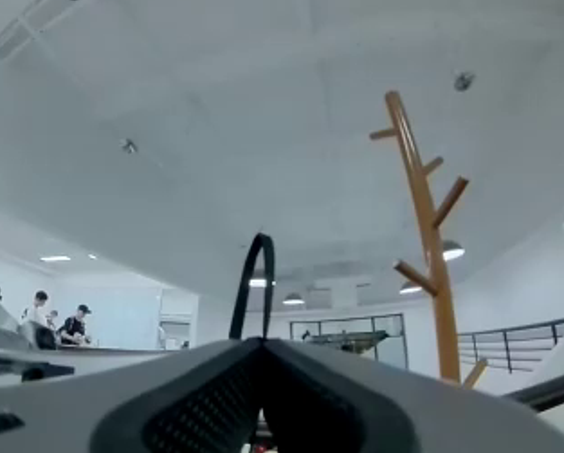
Operator: Depth-wise, how much farther is the spot at x=152, y=204 than the spot at x=18, y=138 (metres)? Digits only.
Robot: 1.81
Operator: What's the distance between the spot at x=236, y=27 and the spot at x=303, y=96 (metres)? Digits only.
Robot: 1.03
Operator: Which is closest to the camera between the spot at x=236, y=27 and the spot at x=303, y=96?
Robot: spot at x=236, y=27
Operator: Which has more distance from the camera: the spot at x=487, y=20 or the spot at x=155, y=194?
Robot: spot at x=155, y=194
Operator: Not the pixel distance, the real one: how far is the spot at x=18, y=138 from the spot at x=487, y=20 (metres)? Digits only.
Robot: 4.85
Operator: how far away is the spot at x=155, y=194 from the spot at x=152, y=204
(Unit: metres) Digits only.
Robot: 0.17
Operator: the depth at the spot at x=155, y=161 (metres)? Digits only.
Robot: 3.60
